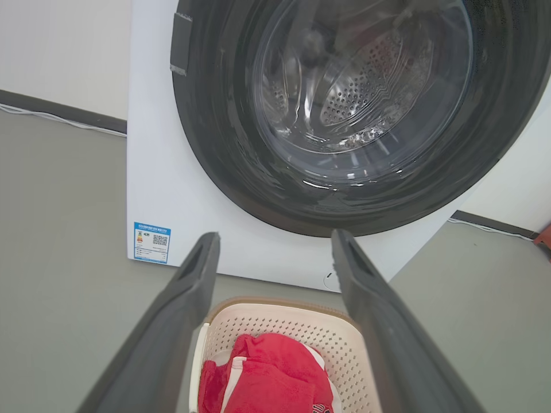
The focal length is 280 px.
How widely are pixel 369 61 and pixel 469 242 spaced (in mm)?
1004

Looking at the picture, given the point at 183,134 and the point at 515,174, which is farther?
the point at 515,174

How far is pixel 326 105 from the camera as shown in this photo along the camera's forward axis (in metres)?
0.43

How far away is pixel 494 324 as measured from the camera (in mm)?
781

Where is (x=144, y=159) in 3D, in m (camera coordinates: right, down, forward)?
(-0.204, -0.074, 0.437)

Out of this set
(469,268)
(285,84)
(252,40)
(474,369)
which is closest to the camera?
(252,40)

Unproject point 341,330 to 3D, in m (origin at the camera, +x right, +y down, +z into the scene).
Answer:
(0.123, 0.229, 0.520)

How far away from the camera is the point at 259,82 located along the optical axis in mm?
381

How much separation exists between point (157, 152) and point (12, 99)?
90.8cm

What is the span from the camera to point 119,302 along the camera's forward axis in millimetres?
535

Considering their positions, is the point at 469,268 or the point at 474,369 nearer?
the point at 474,369

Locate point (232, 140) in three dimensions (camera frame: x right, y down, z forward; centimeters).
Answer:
(-6.2, -9.5, 40.0)

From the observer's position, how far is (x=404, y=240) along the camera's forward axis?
573mm

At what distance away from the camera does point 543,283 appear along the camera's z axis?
101.0 cm

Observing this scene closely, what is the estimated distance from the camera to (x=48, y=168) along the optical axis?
2.429 ft

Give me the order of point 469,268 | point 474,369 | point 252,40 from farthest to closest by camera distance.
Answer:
point 469,268
point 474,369
point 252,40

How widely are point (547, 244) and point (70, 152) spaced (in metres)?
1.83

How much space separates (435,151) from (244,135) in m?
0.29

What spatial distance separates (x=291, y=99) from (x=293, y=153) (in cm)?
8.2

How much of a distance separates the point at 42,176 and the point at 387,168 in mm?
827

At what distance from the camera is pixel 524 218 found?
1.18 metres

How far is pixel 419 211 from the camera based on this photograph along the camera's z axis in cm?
47.1
